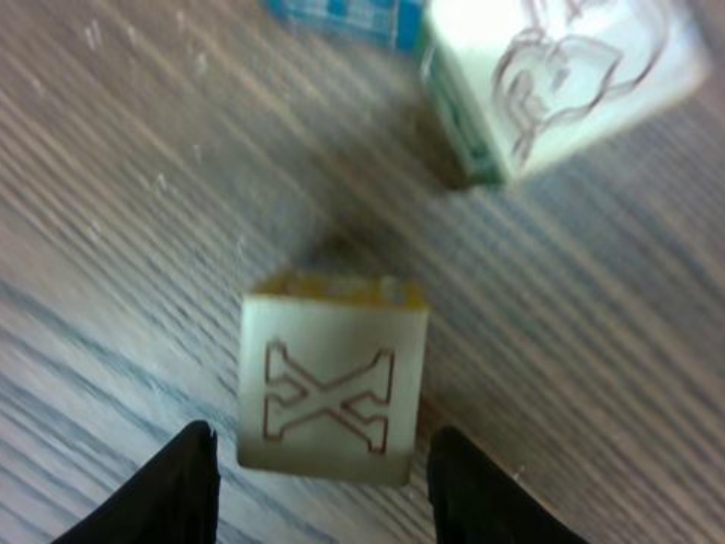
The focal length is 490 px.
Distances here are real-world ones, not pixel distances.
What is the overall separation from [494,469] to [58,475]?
0.107 meters

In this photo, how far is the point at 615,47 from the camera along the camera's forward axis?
0.229 feet

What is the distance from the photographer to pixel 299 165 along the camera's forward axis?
10.4 centimetres

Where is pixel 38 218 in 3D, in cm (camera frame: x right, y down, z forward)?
(-7.4, -1.2, 10.8)

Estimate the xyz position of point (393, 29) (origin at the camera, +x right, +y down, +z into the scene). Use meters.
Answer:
(0.006, -0.044, 0.089)

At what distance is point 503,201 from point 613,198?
0.072 ft

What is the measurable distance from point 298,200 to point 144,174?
0.114ft

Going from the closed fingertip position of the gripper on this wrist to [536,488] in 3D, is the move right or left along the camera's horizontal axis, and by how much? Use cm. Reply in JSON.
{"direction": "right", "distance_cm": 4.5}

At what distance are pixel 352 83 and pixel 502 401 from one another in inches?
2.97

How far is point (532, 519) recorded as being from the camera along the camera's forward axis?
0.202 ft

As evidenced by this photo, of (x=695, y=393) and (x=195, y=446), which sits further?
(x=695, y=393)

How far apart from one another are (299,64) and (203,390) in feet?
0.248

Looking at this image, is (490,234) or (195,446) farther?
(490,234)

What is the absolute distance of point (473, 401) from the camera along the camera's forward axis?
11.0cm

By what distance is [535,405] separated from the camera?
11.0 centimetres

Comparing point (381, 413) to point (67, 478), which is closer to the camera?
point (381, 413)

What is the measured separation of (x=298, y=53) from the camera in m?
0.100

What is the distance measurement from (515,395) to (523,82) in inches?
2.65

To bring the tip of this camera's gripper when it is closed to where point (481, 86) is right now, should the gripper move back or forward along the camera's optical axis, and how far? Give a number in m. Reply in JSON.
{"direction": "back", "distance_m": 0.024}

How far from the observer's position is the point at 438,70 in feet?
0.262

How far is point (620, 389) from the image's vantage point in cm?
10.8

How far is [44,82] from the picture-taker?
103 mm

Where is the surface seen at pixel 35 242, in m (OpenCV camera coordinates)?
(-0.076, -0.007, 0.109)

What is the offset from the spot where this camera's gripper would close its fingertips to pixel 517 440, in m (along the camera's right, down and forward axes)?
(0.040, 0.003, 0.016)

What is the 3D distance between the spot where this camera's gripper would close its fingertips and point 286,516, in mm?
35
